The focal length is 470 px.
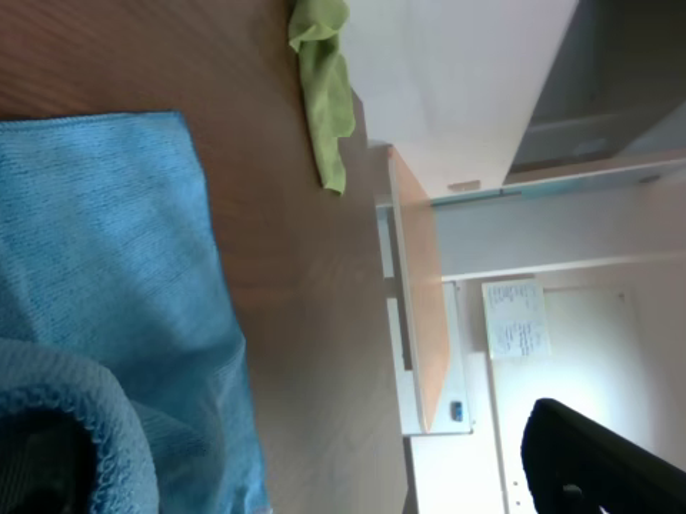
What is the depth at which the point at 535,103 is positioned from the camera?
121.2 centimetres

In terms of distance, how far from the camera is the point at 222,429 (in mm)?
274

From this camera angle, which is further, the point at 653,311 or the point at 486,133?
the point at 653,311

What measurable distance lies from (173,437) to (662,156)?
264.0 cm

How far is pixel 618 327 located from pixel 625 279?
35.3cm

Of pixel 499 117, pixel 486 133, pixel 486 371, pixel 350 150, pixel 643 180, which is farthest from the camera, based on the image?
pixel 486 371

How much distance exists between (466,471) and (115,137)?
12.854ft

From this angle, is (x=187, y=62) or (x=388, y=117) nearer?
(x=187, y=62)

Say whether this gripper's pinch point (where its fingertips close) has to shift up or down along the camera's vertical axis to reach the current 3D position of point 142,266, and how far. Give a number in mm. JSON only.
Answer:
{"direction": "up", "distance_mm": 29}

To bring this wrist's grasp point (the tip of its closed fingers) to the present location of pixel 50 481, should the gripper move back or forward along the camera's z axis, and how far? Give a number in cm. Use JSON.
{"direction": "back", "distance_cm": 1.8}

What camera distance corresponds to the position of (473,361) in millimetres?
3625

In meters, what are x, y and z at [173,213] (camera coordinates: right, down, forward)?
(-0.100, -0.026, 0.268)

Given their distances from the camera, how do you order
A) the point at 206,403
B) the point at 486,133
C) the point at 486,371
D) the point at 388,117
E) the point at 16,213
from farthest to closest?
1. the point at 486,371
2. the point at 486,133
3. the point at 388,117
4. the point at 206,403
5. the point at 16,213

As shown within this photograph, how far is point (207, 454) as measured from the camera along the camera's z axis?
0.830 ft

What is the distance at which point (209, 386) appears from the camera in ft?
0.889

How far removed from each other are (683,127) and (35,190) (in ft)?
7.215

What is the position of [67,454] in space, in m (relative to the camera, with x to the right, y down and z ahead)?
(-0.051, 0.037, 0.082)

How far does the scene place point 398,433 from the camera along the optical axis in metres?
0.970

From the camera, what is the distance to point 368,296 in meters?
0.814

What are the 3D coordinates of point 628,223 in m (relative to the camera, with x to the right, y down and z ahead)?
(1.940, -0.230, 3.307)

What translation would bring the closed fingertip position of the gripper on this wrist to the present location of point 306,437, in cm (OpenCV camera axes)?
(-2.9, 14.5, 36.2)

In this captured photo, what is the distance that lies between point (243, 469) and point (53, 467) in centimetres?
27.3

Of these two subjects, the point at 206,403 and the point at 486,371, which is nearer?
the point at 206,403

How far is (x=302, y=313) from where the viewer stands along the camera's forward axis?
1.594ft

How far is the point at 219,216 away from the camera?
0.336 metres

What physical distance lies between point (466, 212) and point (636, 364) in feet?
5.215

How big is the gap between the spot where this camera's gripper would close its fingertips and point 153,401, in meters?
0.167
